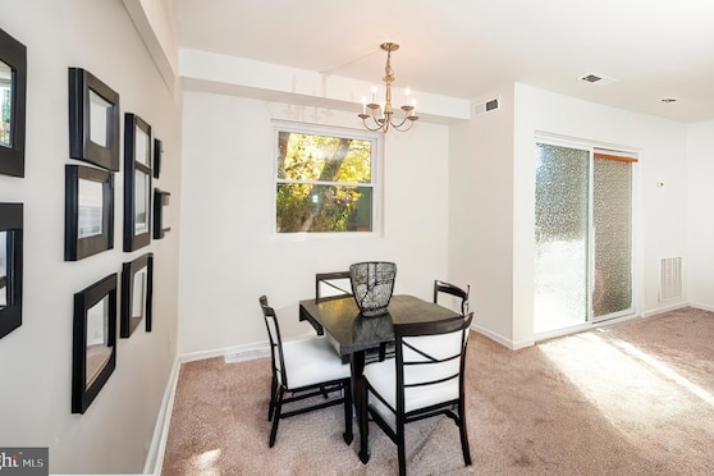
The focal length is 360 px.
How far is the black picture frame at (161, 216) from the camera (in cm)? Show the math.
Opposite edges: (161, 189), (161, 239)
Physical span: about 29.5 cm
Span in the image = 239 - 189 = 50 px
Depth = focal length * physical span / span in the image = 360 * 29.5 / 50 = 212.4 cm
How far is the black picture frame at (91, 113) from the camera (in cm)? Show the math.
Opposite edges: (94, 75), (93, 165)
Physical span: about 26.9 cm
Span in the image = sqrt((94 - 93)^2 + (165 - 75)^2) = 90 px
Depth = focal length * physical span / span in the image = 360 * 26.9 / 90 = 107.6 cm
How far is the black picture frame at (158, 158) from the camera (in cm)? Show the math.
Opposite edges: (158, 138), (157, 179)
Physical span: about 24.1 cm
Span in the image = sqrt((158 - 157)^2 + (179 - 138)^2) = 41 px
Depth = focal length * physical span / span in the image = 360 * 24.1 / 41 = 211.6 cm
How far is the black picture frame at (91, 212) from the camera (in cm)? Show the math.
Opposite edges: (83, 164), (82, 259)
Physical span: about 28.3 cm
Span in the image = sqrt((83 - 82)^2 + (259 - 164)^2) = 95 px
Depth = focal length * physical span / span in the image = 360 * 28.3 / 95 = 107.2 cm
